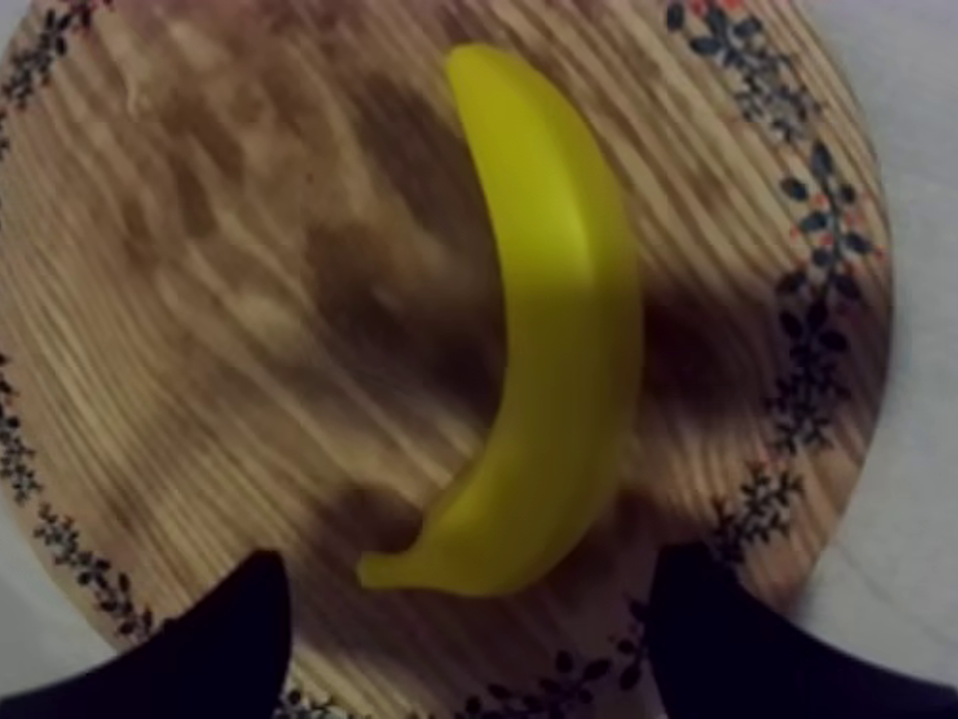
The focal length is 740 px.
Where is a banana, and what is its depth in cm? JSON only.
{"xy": [513, 515], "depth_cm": 19.3}
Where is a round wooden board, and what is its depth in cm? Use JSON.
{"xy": [232, 333], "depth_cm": 23.2}
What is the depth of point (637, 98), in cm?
18.6
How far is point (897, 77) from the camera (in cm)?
16.8
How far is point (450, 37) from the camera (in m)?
0.196
